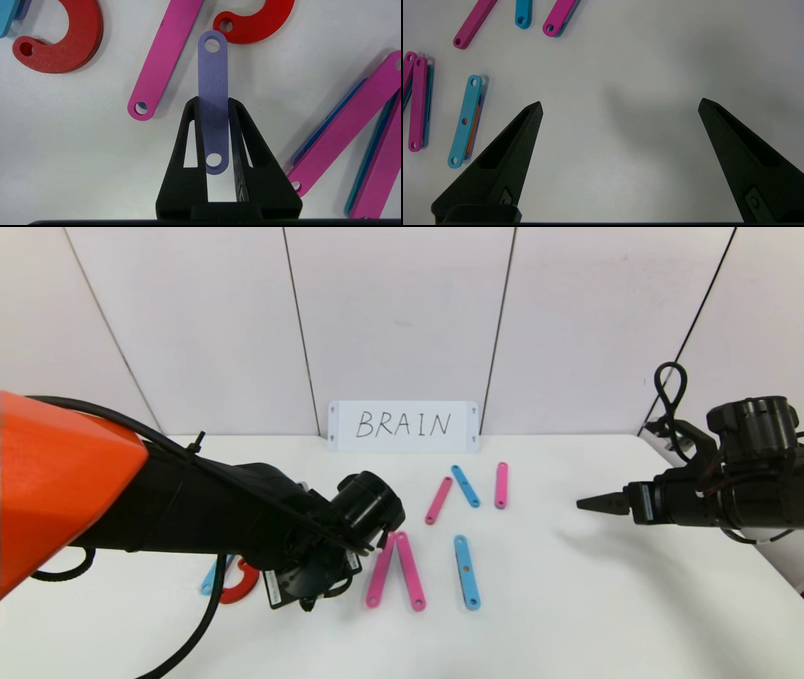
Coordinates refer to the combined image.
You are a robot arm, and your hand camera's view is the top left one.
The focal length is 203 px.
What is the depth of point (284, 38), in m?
0.146
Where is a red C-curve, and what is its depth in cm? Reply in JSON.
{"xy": [256, 25], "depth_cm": 13.8}
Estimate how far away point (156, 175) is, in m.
0.162
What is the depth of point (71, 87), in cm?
15.1
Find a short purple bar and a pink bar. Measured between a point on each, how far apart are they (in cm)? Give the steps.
Short purple bar: at (213, 75), depth ≈ 12.3 cm
Pink bar: at (166, 56), depth ≈ 13.7 cm
Gap in the image plane ≈ 3.4 cm
Depth gap = 13.7 - 12.3 = 1.4 cm
Straight-line distance = √(gap in the image plane² + depth gap²) = √(3.4² + 1.4²) = 3.7 cm
